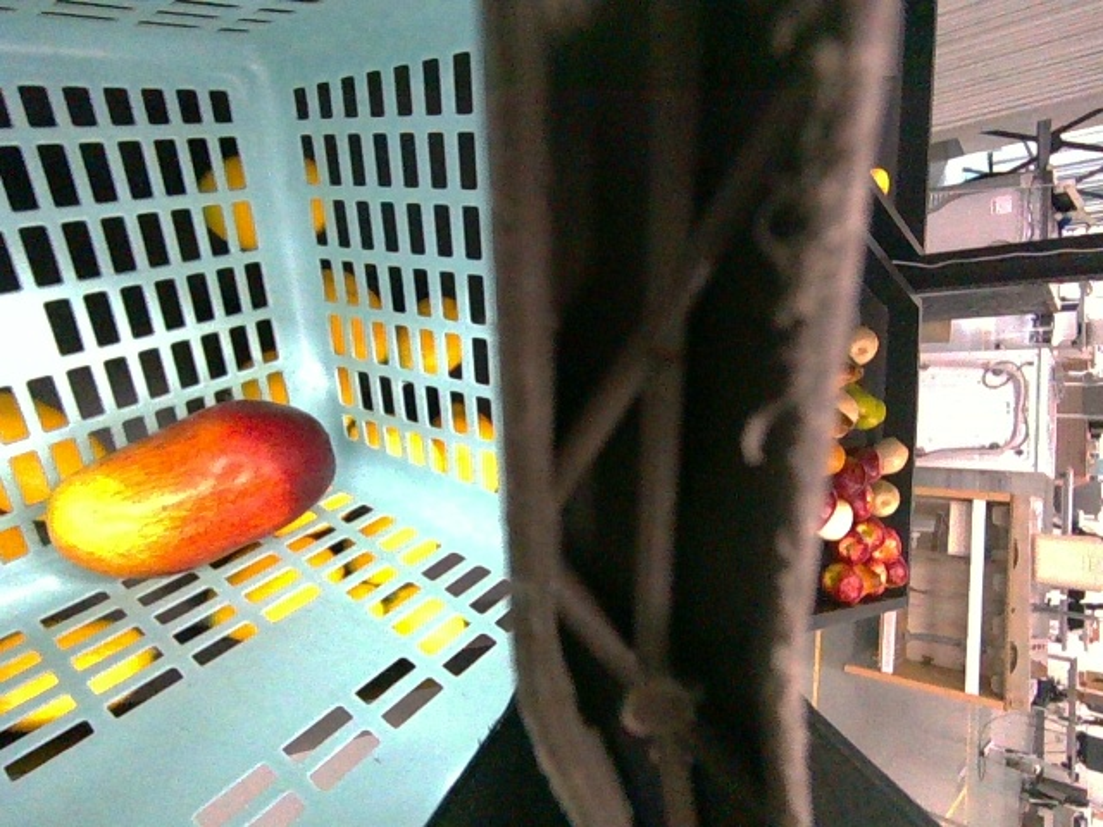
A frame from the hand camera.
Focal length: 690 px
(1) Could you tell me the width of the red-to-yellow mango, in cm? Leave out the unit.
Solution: 5.4
